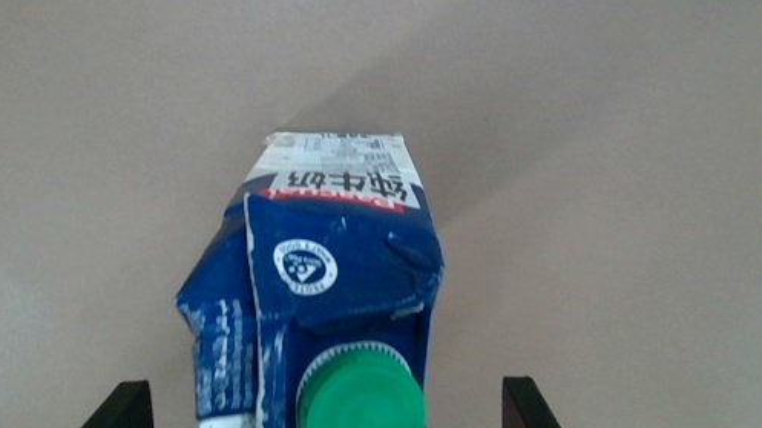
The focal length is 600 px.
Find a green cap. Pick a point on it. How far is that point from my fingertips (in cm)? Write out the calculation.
Where the fingertips would meet: pixel (327, 388), depth ~ 16.4 cm
Green cap: pixel (361, 401), depth ~ 14.4 cm
Forward = object depth - fingertip depth = 14.4 - 16.4 = -2.0 cm
Right of the fingertips ~ 0.9 cm
Down from the fingertips ~ -0.4 cm
Distance = sqrt(forward**2 + right**2 + down**2) = sqrt((-2.0)**2 + 0.9**2 + (-0.4)**2) = 2.2 cm
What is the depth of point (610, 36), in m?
0.327
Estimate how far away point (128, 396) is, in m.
0.137
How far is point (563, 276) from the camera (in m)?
0.358
